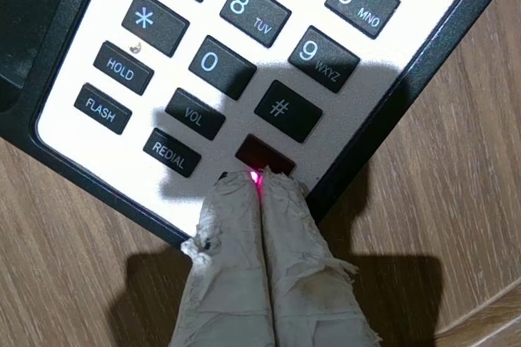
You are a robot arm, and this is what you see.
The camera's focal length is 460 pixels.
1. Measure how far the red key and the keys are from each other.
~1.0 inches
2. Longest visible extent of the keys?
~0.6 inches
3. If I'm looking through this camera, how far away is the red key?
~4.8 inches
